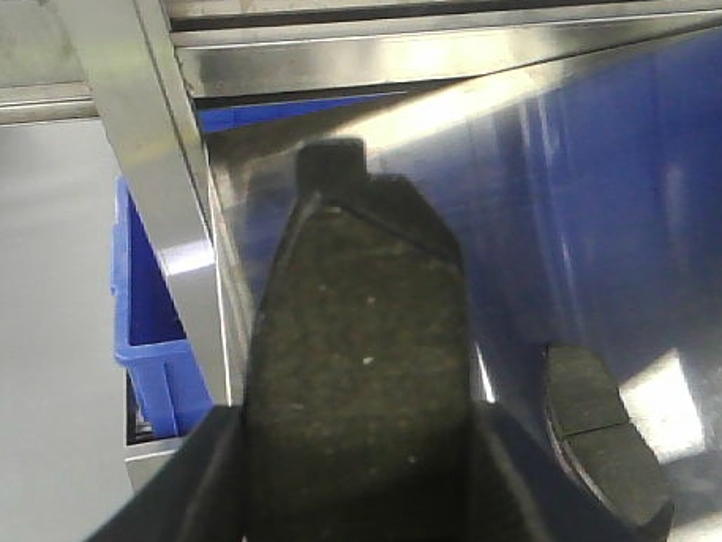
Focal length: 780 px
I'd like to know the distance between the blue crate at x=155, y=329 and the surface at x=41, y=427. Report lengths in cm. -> 64.0 cm
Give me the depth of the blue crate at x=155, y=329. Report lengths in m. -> 0.932 m
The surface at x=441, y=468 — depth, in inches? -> 4.5 in
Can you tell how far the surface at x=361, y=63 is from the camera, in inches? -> 23.4 in
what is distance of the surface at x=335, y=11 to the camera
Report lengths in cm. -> 60.8 cm
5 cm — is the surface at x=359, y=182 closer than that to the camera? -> no
